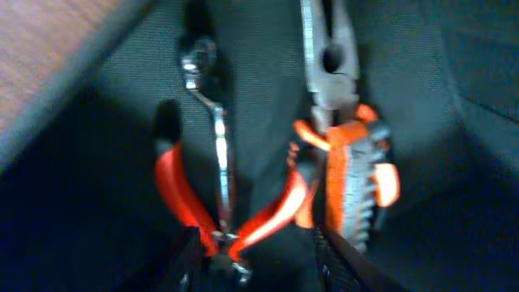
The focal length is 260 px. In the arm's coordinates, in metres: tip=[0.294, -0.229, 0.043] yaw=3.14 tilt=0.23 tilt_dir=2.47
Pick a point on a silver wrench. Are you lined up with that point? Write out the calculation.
Silver wrench: at (216, 139)
Where the gripper would land: (241, 157)
Offset right in the picture ≈ -0.012 m
Offset up in the picture ≈ 0.014 m
Picture right, in the arm's axes = (cos(yaw), sin(yaw)) = (cos(3.14), sin(3.14)) = (-1.000, 0.002)
Picture up, in the arm's axes = (-sin(yaw), cos(yaw)) = (-0.002, -1.000)
Move = offset right · picture right + offset up · picture up = -0.012 · (-1.000, 0.002) + 0.014 · (-0.002, -1.000) = (0.012, -0.014) m
New position = tip + move = (0.294, -0.229) + (0.012, -0.014) = (0.306, -0.243) m
Distance to move = √(0.012² + (-0.014)²) = 0.018 m
Lined up (within 0.02 m)? 0.018 < 0.02, so yes
